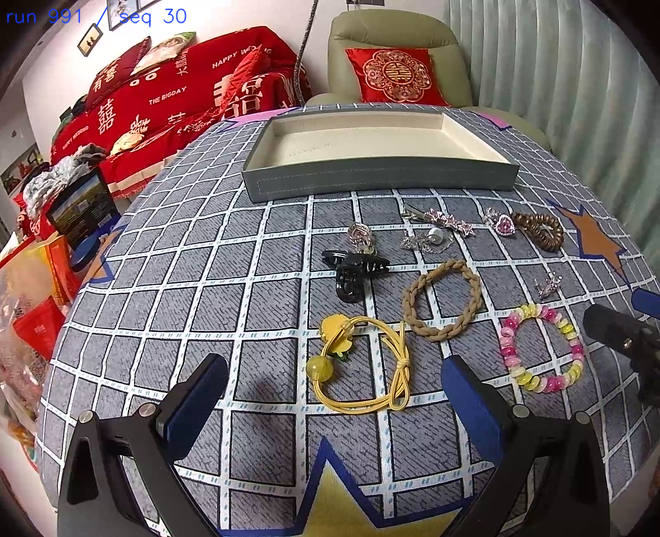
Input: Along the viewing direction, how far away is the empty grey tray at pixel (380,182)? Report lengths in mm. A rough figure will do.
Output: 219
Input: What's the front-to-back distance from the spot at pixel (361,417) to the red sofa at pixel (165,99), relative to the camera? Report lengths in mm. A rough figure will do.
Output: 946
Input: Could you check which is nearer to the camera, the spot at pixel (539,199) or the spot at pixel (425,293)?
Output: spot at pixel (425,293)
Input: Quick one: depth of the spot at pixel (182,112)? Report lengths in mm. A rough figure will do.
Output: 1123
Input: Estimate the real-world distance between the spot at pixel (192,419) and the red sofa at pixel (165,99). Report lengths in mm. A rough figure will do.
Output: 1887
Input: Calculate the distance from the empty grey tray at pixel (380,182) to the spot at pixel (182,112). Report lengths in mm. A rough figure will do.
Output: 1653
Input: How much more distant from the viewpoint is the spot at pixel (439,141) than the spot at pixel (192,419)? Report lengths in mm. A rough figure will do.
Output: 239
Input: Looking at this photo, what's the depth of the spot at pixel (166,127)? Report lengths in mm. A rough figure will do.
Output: 1097
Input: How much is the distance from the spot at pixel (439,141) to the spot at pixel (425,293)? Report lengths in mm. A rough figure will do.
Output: 282
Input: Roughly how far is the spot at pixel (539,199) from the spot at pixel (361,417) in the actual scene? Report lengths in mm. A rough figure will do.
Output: 309
